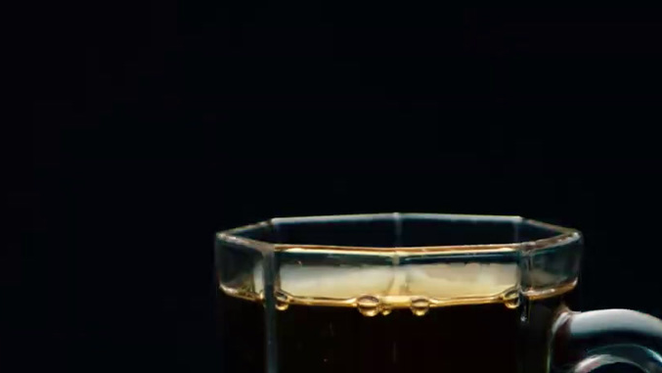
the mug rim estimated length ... 2.9 inches
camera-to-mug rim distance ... 32.6 inches
